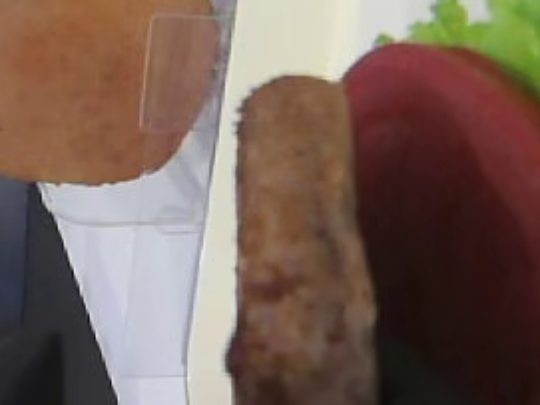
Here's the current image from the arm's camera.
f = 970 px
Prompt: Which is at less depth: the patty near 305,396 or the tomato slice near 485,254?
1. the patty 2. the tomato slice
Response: 1

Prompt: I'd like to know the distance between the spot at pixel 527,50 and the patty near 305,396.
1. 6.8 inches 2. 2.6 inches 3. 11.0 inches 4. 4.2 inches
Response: 2

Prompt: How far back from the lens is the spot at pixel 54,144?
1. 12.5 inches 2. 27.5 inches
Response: 1

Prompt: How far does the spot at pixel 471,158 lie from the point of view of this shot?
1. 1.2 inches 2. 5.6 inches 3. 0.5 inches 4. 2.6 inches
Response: 2

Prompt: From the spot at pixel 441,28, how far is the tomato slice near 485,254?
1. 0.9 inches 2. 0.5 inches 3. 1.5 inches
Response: 3

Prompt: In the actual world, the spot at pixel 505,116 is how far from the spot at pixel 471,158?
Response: 0.3 inches

